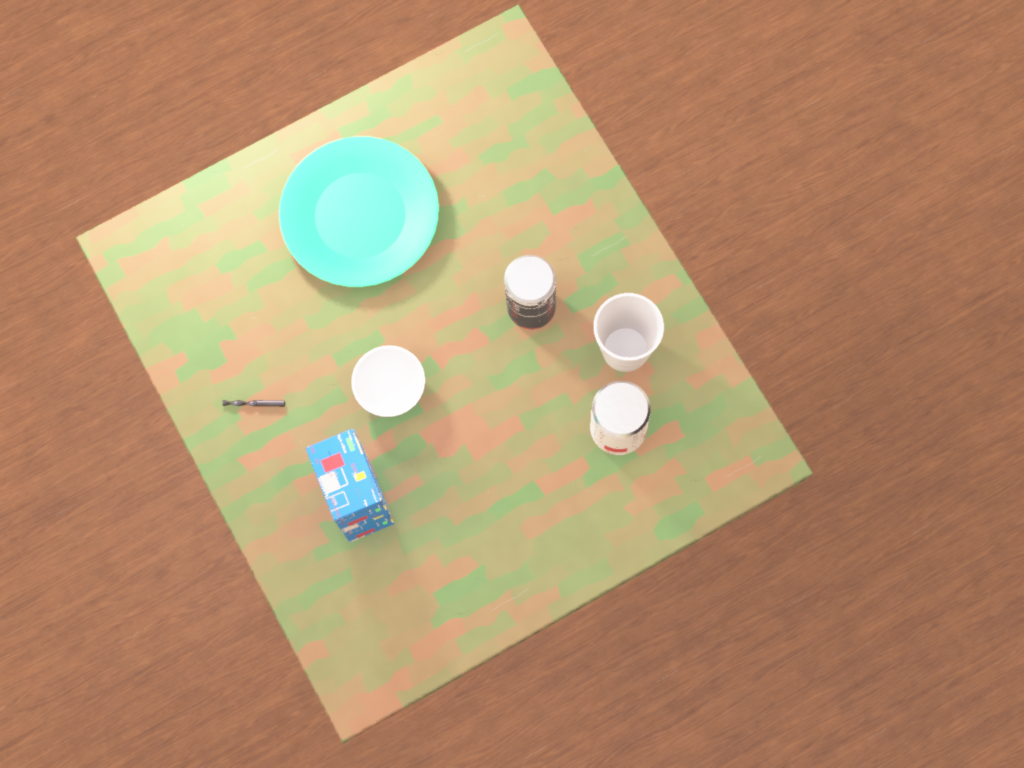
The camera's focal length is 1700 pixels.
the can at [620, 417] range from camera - 2.14m
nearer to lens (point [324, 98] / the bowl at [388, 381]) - The bowl at [388, 381]
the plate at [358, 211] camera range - 2.34m
